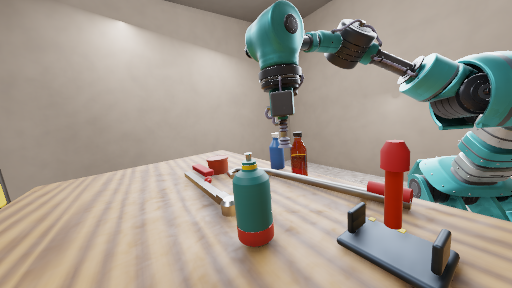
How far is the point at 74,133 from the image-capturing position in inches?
77.36

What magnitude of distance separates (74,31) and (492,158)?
10.480 ft

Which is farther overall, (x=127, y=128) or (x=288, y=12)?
(x=127, y=128)

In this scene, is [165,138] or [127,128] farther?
[165,138]

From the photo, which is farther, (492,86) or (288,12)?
(492,86)

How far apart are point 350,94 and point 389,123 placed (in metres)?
0.672

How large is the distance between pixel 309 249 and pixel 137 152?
8.447ft

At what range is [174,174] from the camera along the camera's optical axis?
2.673 ft

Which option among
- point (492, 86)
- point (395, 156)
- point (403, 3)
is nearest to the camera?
point (395, 156)

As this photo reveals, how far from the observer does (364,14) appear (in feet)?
7.786

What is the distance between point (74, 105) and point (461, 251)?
2.889m

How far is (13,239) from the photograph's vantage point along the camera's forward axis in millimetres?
412

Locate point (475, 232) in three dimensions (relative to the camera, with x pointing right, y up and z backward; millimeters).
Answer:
(371, -149, -303)

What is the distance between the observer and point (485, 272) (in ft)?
0.766

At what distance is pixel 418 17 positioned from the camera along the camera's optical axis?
1.962 metres

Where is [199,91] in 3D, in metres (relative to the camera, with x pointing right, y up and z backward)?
(-0.847, 0.787, -2.690)

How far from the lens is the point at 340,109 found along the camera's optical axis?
112.35 inches

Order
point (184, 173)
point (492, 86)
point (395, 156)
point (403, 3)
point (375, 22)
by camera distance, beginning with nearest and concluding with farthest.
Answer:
point (395, 156)
point (492, 86)
point (184, 173)
point (403, 3)
point (375, 22)

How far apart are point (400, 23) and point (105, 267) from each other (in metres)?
3.092

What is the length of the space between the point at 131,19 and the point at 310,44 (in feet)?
8.951

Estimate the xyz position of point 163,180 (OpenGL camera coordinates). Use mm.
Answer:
(-383, -151, -742)

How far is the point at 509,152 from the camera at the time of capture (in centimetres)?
48.5

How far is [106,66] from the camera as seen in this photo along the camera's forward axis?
6.800 feet
